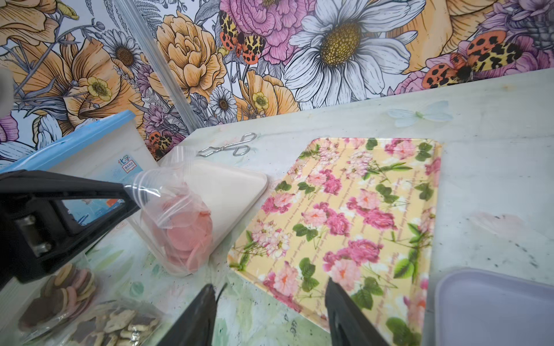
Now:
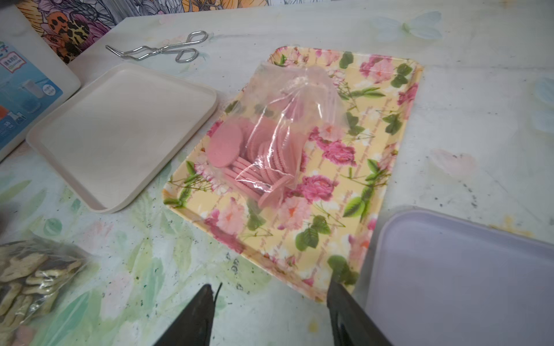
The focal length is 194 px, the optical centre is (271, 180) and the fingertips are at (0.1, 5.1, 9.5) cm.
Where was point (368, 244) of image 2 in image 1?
[424, 303]
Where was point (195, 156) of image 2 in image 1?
[252, 226]
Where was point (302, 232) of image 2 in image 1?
[355, 294]
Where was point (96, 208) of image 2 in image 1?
[173, 271]
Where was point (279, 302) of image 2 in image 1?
out of view
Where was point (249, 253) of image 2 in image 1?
[307, 313]
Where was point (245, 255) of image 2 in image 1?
[304, 315]
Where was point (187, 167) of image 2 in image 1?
[246, 236]
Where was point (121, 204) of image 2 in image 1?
[193, 268]
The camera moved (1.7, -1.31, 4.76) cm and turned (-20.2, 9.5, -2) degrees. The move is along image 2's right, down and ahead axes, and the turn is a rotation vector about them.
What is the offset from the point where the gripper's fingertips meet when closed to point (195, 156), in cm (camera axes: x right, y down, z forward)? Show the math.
Match in image 1: (252, 226)
Lens distortion: small
Corrected for the turn = (252, 226) rotated by (20.2, -9.5, 2) degrees = (219, 156)
Shift in x = 219 - 195 = 24 px
Pixels from centre = 219 - 271 = -52 px
Depth = (focal length · move right - pixels from centre · move ahead) / shift = (194 · 1.7 - (-52) · 4.76) / 24 = (329.8 - (-247.52)) / 24 = 577.32 / 24 = 24.1 cm
Right of the camera ≈ -9.5 cm
Down from the camera ≈ -2.8 cm
Offset = (right, down, depth) - fingertips = (-9.5, -2.8, 24.1) - (0.1, 5.1, 9.5) = (-9.6, -7.9, 14.6) cm
If I closed now, would that point be between the fingertips? no
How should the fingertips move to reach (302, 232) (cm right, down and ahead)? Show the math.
Match in image 1: (355, 294)
Lens distortion: small, but non-square pixels can throw off triangulation
Depth by eye ≈ 18.3 cm
Right of the camera ≈ 2.9 cm
Down from the camera ≈ 4.6 cm
Offset = (right, down, depth) - fingertips = (2.9, 4.6, 18.3) - (0.1, 5.1, 9.5) = (2.8, -0.5, 8.8) cm
If I closed now, would that point be between the fingertips? no
